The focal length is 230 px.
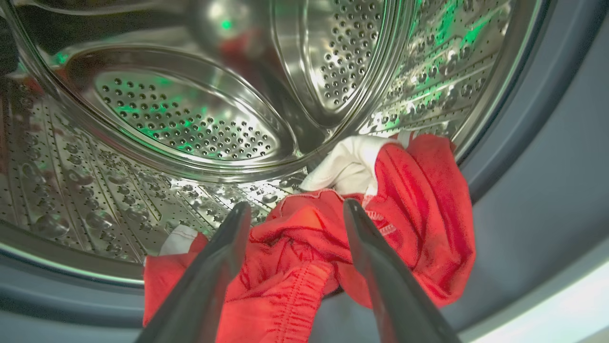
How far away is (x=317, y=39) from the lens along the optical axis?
333 millimetres

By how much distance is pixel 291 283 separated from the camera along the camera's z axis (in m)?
0.129

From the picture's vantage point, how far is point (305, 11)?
12.28 inches

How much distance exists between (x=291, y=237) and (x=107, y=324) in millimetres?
134

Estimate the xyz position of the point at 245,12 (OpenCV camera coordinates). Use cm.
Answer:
(-8.1, -23.2, 30.2)

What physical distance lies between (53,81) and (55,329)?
33.6 centimetres

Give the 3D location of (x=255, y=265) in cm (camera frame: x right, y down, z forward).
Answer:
(-3.4, 5.4, 15.4)

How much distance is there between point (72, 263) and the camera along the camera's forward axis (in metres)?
0.162

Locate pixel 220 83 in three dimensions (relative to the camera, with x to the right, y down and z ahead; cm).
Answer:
(-13.3, -15.7, 35.4)

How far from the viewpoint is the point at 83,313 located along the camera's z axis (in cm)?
14.2

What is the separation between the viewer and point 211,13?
11.79 inches

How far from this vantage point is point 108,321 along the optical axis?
14.7 cm

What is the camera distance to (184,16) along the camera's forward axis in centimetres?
29.6

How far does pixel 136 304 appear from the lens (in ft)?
0.537

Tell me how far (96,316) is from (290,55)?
36.2cm
